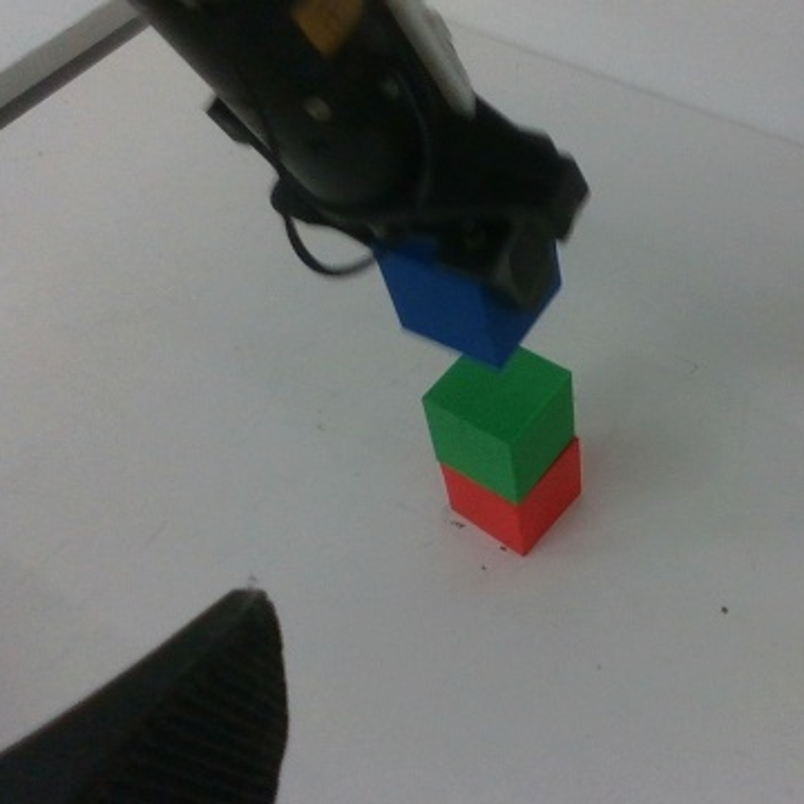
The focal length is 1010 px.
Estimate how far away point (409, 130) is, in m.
0.30
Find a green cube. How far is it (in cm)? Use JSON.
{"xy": [499, 412], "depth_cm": 45.6}
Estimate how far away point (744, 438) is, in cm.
55.9
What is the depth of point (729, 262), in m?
0.63
